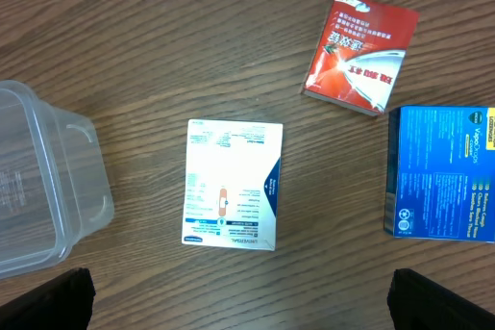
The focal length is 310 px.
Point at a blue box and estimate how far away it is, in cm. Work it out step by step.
Pixel: (445, 139)
Edge pixels: (440, 239), (447, 106)
Span in the image = √((447 - 440)² + (239 - 106)²) = 133 px
True span ≈ 11.1 cm
Depth = focal length · true span / span in the image = 310 · 11.1 / 133 = 25.9 cm
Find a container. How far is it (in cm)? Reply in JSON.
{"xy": [22, 201], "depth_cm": 32.1}
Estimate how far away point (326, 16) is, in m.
0.287
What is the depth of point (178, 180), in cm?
30.7
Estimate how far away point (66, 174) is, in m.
0.231
